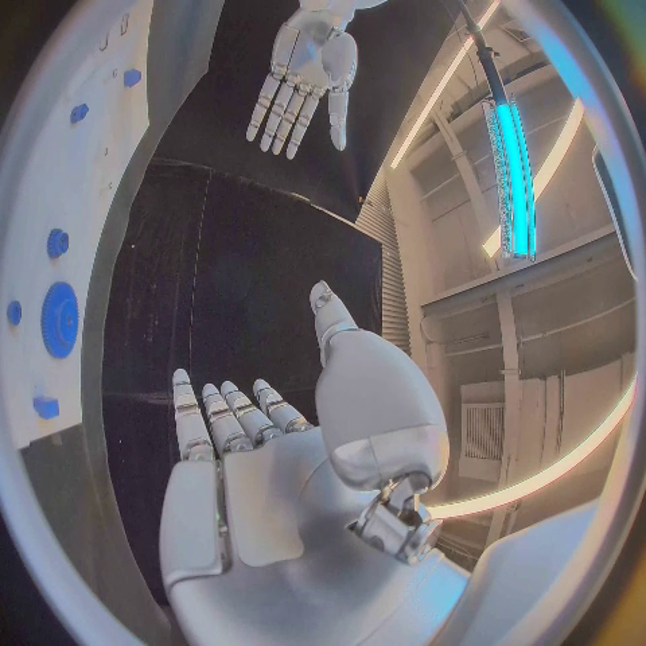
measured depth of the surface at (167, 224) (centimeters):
54.7
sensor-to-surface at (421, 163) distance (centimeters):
201.8
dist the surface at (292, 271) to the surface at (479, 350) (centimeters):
210.6
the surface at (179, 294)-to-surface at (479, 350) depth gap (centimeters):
93.4
